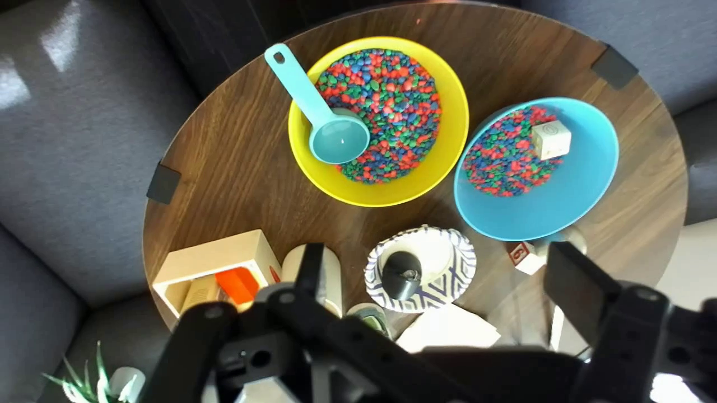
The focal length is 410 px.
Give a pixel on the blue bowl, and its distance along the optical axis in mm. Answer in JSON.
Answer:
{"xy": [584, 173], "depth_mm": 465}

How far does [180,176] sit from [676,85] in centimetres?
124.5

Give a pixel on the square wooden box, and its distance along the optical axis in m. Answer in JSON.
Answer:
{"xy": [213, 254], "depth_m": 0.512}

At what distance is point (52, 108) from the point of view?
103.4 cm

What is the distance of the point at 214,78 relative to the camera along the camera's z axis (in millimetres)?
1393

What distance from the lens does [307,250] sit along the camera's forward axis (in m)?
0.146

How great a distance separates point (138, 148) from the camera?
1117 millimetres

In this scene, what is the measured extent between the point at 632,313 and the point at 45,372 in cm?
160.4

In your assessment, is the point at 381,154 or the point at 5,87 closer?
the point at 381,154

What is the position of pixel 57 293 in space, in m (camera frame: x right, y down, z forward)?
(-0.978, 0.291, 1.327)

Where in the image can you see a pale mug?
[331, 272]

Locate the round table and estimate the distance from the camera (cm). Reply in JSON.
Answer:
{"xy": [241, 168], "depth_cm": 48.2}

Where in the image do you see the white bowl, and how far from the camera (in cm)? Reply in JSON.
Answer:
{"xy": [434, 258], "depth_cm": 56.6}

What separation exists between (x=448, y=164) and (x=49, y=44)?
3.369 feet

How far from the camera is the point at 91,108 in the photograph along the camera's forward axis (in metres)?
1.046

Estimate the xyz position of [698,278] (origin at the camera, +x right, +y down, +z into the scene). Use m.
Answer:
(0.951, 0.211, 1.157)

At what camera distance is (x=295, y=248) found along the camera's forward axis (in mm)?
548

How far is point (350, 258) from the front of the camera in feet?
1.878

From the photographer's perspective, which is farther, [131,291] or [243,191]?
[131,291]

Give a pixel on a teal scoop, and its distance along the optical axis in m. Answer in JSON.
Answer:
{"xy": [336, 137], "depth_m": 0.409}

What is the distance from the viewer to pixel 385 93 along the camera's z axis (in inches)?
15.78

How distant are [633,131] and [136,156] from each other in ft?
3.727

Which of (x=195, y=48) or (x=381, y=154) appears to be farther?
(x=195, y=48)
